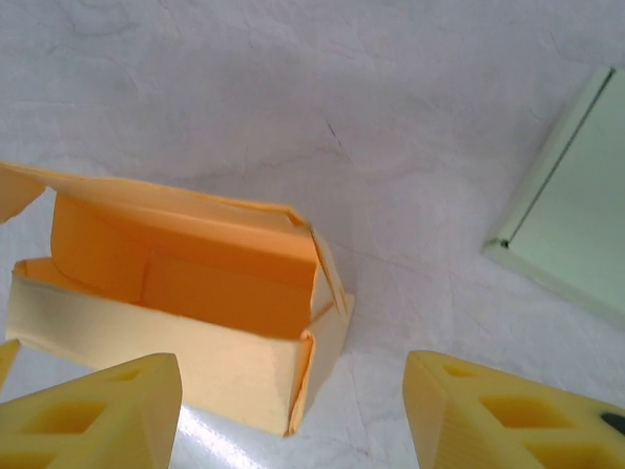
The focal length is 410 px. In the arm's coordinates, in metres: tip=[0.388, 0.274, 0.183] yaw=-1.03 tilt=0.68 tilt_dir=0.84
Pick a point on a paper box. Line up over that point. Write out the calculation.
Paper box: pixel (227, 284)
Spot straight below the gripper: (352, 325)
Offset right in the picture ≈ -0.082 m
Offset up in the picture ≈ 0.026 m
Picture right, in the arm's axes = (cos(yaw), sin(yaw)) = (cos(-1.03), sin(-1.03)) = (0.515, -0.857)
Picture up, in the arm's axes = (-sin(yaw), cos(yaw)) = (0.857, 0.515)
Move = offset right * picture right + offset up * picture up = -0.082 * (0.515, -0.857) + 0.026 * (0.857, 0.515) = (-0.020, 0.084) m
New position = tip + move = (0.388, 0.274) + (-0.020, 0.084) = (0.368, 0.358) m
Distance to move = sqrt((-0.020)^2 + 0.084^2) = 0.086 m
Lined up to begin with (within 0.02 m)? 0.086 >= 0.02, so no
